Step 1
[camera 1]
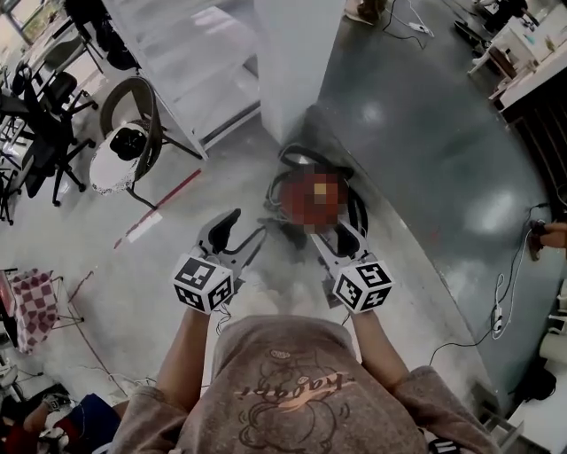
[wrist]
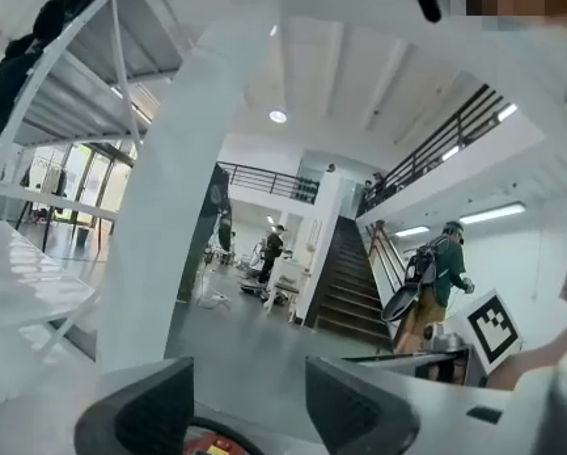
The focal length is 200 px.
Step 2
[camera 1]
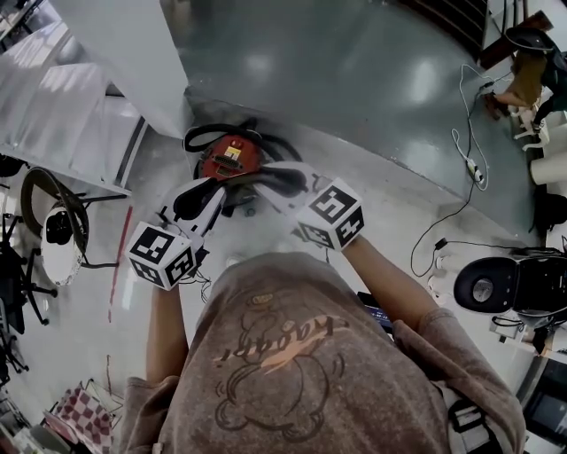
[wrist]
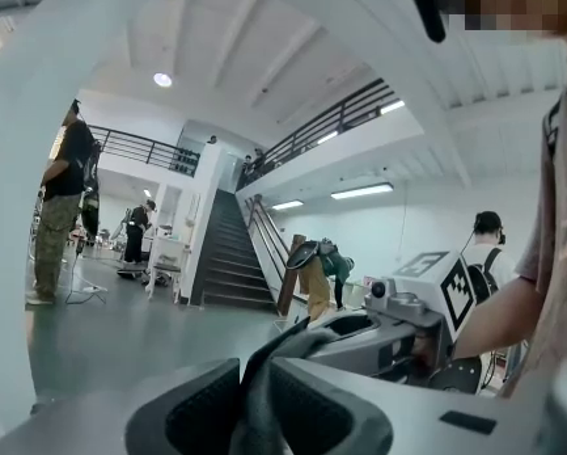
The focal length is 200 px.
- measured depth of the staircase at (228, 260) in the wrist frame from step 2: 3.2 m
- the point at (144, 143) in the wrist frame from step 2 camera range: 4.8 m
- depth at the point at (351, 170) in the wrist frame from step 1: 6.7 m
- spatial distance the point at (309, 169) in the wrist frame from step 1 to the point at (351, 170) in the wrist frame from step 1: 1.4 m
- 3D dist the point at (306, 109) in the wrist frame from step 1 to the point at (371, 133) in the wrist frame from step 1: 2.2 m
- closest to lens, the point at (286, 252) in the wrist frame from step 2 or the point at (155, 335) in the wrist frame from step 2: the point at (155, 335) in the wrist frame from step 2
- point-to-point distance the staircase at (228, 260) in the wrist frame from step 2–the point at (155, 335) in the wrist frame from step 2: 2.1 m
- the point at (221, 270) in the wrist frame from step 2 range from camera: 2.9 m
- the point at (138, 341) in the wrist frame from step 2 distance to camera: 1.0 m
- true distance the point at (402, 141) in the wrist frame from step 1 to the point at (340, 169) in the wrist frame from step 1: 2.3 m
